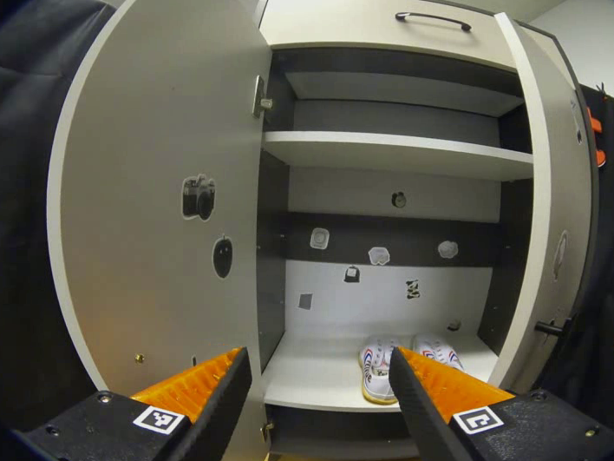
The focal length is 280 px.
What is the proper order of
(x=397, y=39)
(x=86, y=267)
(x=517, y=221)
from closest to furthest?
(x=86, y=267)
(x=397, y=39)
(x=517, y=221)

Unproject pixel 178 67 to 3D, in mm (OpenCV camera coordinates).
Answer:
(-88, -123, 140)

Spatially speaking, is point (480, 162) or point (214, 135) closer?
point (214, 135)

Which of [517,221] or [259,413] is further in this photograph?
[517,221]

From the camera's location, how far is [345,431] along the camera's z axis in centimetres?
43.6

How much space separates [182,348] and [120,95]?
0.187m

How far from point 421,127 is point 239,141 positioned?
1.549ft

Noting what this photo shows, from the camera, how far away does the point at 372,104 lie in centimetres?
56.5

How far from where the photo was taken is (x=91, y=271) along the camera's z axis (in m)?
0.099

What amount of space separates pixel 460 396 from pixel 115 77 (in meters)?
0.225

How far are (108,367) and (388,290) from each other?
0.585 meters

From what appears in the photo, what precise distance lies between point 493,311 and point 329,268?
0.412 m

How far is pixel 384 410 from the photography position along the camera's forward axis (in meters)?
0.344

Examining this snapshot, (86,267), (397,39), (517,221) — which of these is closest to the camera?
(86,267)

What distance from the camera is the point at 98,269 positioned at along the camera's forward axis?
103 mm

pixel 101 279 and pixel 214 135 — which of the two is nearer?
pixel 101 279

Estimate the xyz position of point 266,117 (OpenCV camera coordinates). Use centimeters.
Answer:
(-5.8, -18.0, 35.9)

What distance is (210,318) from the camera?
8.69 inches

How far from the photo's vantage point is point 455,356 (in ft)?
1.383

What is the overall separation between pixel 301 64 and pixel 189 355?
45.5 centimetres

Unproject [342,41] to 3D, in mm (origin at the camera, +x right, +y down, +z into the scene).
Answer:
(44, -293, 294)

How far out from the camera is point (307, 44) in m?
0.305

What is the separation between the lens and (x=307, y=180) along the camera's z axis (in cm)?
60.1
